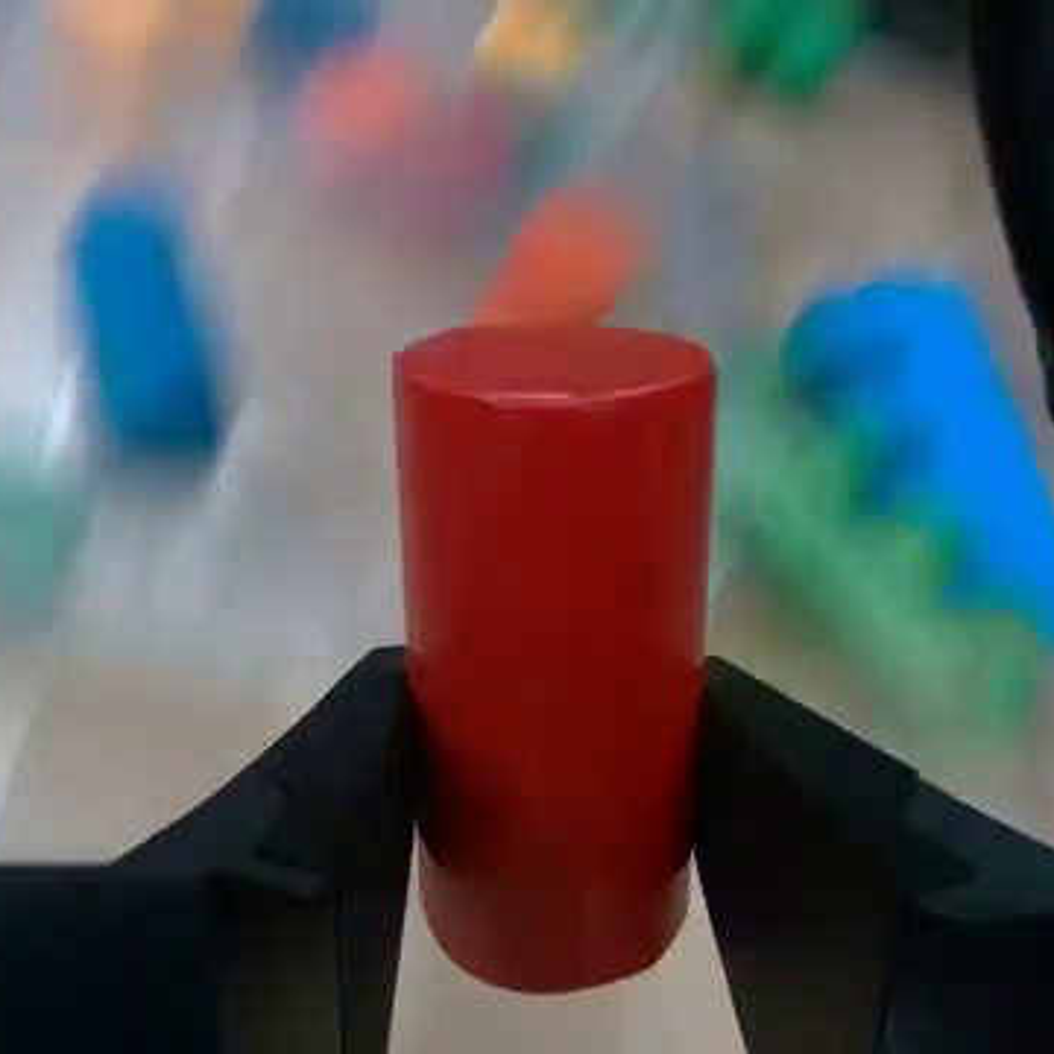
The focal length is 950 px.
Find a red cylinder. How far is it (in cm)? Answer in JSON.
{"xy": [551, 633], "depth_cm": 8.0}
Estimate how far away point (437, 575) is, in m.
0.083
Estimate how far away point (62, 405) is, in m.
0.236
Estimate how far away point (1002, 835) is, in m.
0.065
